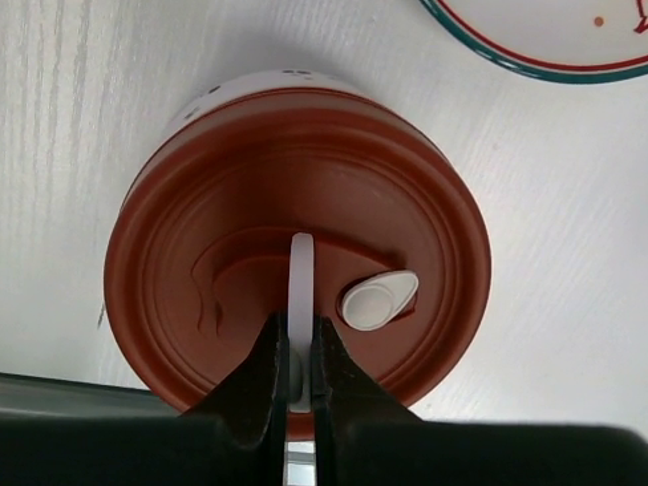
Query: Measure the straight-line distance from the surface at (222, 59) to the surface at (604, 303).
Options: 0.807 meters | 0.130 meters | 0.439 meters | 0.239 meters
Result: 0.239 meters
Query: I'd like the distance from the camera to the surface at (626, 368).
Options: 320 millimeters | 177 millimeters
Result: 320 millimeters
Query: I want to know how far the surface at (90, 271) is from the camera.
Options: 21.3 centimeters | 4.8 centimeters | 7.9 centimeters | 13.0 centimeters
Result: 21.3 centimeters
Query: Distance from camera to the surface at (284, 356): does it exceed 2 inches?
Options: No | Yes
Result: Yes
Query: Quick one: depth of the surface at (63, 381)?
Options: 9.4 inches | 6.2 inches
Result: 9.4 inches
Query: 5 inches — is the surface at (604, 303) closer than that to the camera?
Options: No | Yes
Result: No
